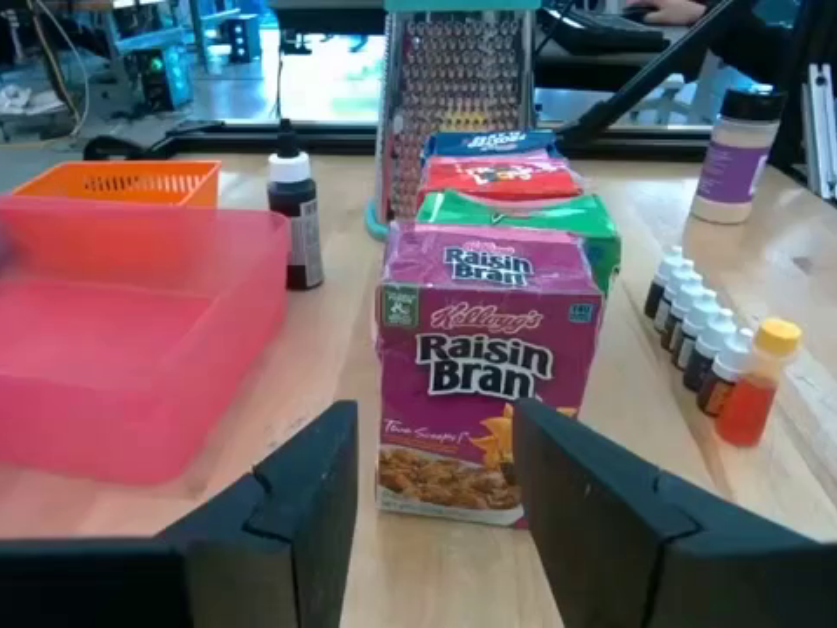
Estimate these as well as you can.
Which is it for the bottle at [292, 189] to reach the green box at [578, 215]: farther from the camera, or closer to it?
closer
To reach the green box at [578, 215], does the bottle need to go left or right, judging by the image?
right
